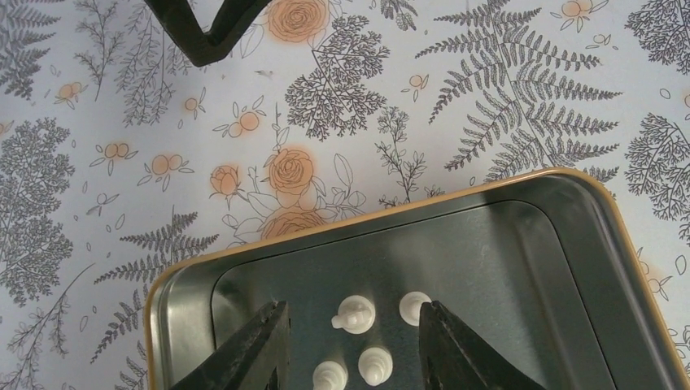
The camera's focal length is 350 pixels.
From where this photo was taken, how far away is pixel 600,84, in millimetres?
192
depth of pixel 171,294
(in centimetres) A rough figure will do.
15
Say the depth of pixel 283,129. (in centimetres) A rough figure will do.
21
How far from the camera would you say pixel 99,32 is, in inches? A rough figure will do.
10
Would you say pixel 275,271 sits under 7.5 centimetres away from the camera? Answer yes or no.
no
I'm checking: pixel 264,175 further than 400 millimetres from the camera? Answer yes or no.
no
